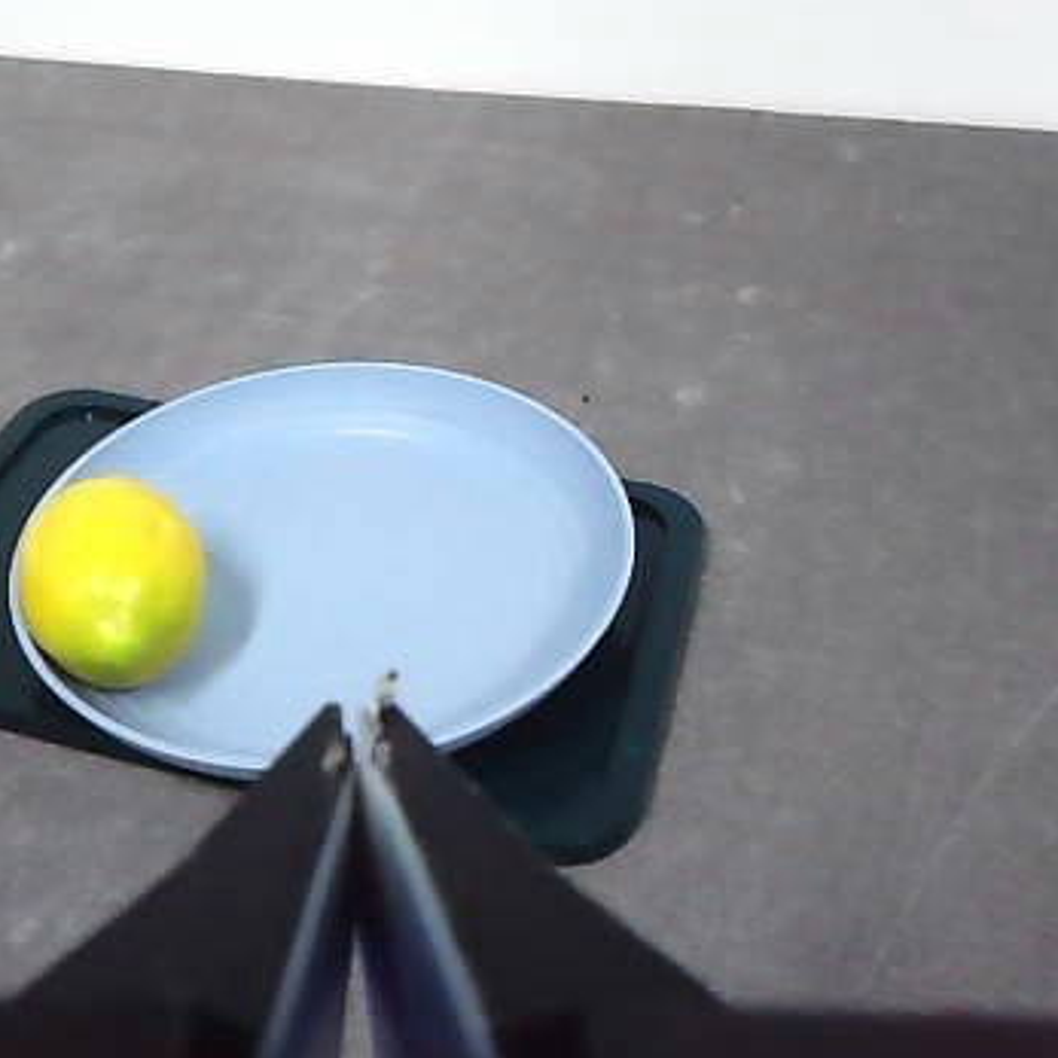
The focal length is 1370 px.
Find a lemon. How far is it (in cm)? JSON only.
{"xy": [114, 562], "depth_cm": 39.6}
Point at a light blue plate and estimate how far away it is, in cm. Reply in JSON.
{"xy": [413, 522], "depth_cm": 47.5}
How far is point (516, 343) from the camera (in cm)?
58.5
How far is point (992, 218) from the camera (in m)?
0.65
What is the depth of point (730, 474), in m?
0.51
